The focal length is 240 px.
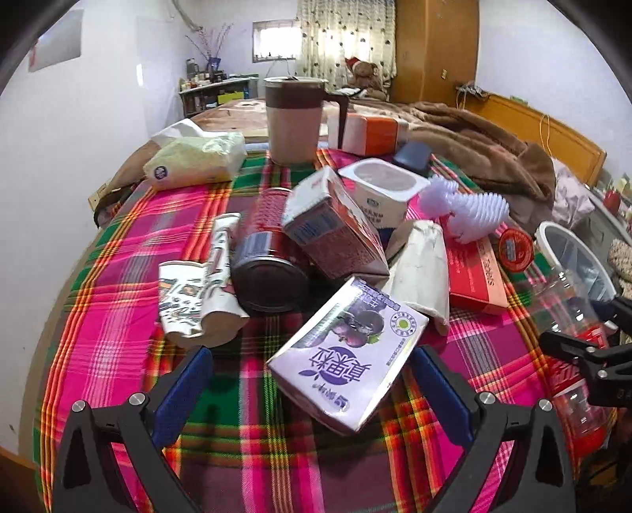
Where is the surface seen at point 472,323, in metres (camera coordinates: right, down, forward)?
(0.122, 0.036, 0.155)

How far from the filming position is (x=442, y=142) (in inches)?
22.54

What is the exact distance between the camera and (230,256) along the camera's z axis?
0.470ft

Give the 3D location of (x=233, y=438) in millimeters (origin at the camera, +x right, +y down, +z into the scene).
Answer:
(-43, 86, 104)

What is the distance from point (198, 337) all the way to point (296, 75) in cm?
272.3

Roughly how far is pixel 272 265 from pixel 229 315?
0.036 metres

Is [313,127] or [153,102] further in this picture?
[153,102]

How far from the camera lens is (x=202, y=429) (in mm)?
105

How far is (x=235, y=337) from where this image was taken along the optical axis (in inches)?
5.80

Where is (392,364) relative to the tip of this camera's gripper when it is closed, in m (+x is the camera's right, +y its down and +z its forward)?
(0.036, 0.005, -0.029)

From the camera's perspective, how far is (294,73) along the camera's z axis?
1.862 meters

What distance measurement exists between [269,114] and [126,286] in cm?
28.7

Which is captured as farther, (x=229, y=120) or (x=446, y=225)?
(x=229, y=120)

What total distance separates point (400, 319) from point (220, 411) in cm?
11.0

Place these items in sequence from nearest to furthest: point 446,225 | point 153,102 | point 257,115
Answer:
1. point 446,225
2. point 257,115
3. point 153,102

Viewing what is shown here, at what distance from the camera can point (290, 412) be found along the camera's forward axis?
117 mm

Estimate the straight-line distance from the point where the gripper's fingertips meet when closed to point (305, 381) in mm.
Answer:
35

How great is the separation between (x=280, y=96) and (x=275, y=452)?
1.187 feet

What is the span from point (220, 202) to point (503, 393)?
32.3cm

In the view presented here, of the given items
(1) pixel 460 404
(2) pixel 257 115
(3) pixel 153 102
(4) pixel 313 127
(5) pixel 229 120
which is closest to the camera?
(1) pixel 460 404

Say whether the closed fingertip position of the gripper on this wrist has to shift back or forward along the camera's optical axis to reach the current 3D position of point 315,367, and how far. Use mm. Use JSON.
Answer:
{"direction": "back", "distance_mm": 29}

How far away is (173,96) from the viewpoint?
144.0 cm

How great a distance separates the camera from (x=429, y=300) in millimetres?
136

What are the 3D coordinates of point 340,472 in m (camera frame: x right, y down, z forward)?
(0.014, 0.099, 0.093)

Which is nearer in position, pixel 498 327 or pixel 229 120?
pixel 498 327

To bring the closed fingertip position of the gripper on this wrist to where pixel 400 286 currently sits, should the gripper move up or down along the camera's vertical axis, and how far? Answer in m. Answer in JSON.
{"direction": "up", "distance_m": 0.029}

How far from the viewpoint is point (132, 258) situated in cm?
19.4
